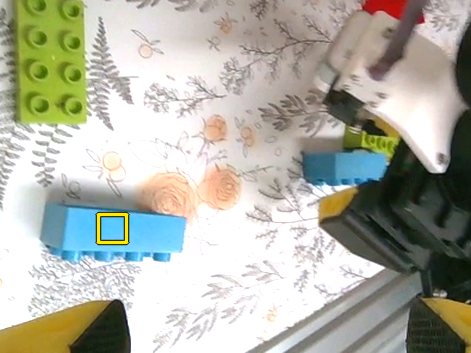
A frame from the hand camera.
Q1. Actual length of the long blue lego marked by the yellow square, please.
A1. 70 millimeters

